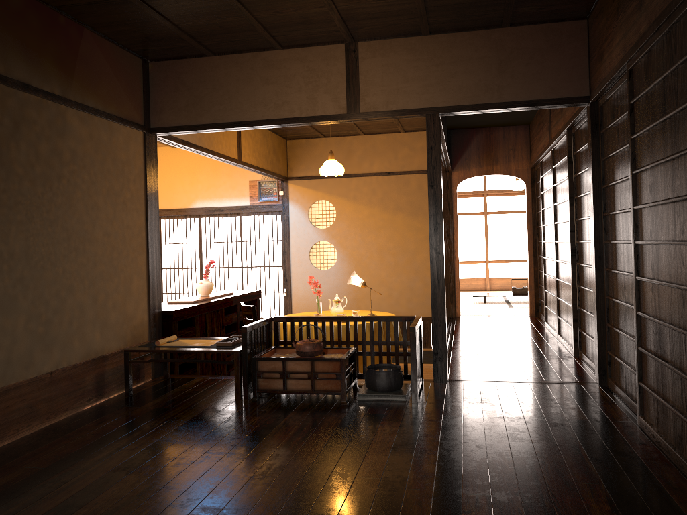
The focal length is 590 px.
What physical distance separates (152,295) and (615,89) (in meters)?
3.72

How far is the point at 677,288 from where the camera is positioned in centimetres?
262

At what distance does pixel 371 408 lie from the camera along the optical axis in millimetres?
3768

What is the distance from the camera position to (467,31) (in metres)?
4.38

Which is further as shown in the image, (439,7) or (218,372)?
(218,372)

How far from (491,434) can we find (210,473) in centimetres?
148

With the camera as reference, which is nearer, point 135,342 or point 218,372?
point 135,342

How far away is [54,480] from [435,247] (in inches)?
111

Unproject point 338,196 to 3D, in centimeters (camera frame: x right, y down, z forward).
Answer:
(-7, -63, 855)

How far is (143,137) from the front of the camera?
4.82 meters

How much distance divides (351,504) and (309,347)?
1.73 m

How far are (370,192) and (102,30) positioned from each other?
4.81 metres

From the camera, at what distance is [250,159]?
721 centimetres

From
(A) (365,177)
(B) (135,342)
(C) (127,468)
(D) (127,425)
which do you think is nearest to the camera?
(C) (127,468)

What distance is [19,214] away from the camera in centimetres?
345

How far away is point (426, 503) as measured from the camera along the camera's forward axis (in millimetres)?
2381

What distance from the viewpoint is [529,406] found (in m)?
3.71

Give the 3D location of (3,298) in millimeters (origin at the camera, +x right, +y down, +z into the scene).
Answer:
(-1890, 325, 3308)

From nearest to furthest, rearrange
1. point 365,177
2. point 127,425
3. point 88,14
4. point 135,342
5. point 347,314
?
point 127,425, point 88,14, point 135,342, point 347,314, point 365,177

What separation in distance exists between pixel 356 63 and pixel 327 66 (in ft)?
0.77

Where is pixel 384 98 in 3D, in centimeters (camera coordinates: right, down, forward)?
(31, -108, 451)

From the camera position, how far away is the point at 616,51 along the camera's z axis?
3485 mm

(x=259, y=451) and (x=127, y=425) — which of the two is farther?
(x=127, y=425)
